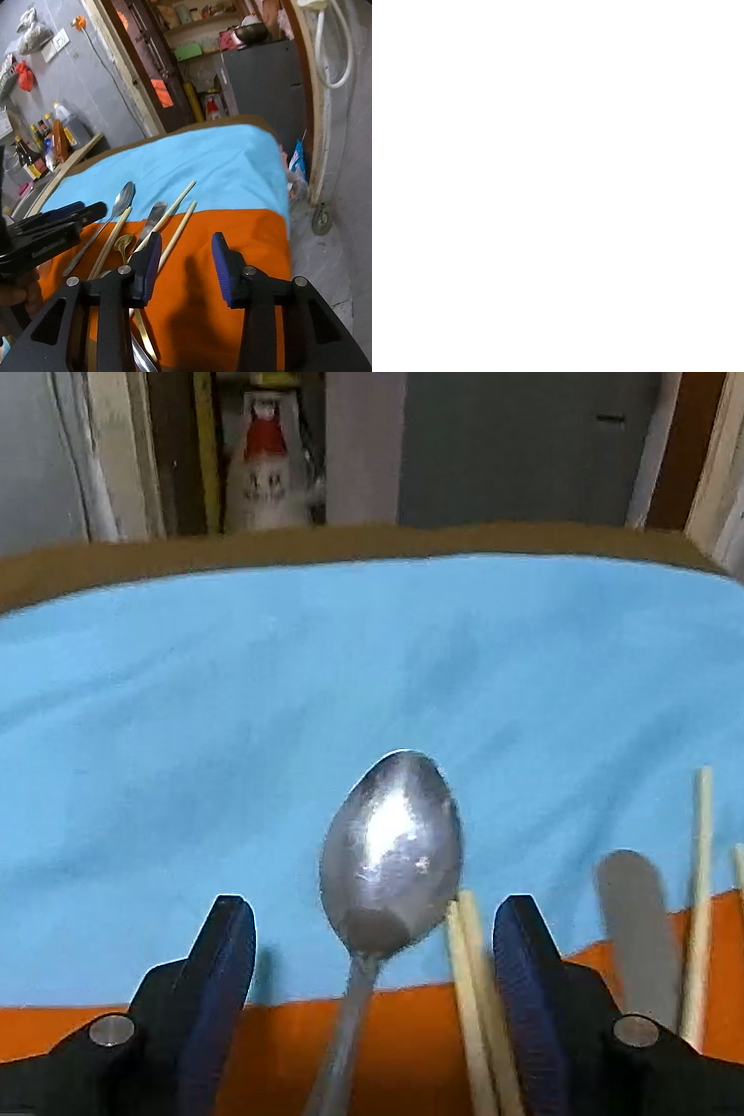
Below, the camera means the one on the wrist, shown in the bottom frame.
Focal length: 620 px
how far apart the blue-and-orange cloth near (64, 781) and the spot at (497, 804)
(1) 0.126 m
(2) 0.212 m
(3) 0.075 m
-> (1) 0.126 m
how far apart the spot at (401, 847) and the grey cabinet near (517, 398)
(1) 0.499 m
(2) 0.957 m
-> (2) 0.957 m
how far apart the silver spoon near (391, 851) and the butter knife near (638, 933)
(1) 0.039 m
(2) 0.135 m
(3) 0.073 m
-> (3) 0.073 m
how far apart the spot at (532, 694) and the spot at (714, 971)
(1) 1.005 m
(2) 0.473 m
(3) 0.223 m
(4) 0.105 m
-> (4) 0.105 m
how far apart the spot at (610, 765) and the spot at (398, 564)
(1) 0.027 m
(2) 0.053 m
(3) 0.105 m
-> (3) 0.105 m
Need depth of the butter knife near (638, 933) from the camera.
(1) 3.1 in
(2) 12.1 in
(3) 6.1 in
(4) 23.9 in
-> (3) 6.1 in
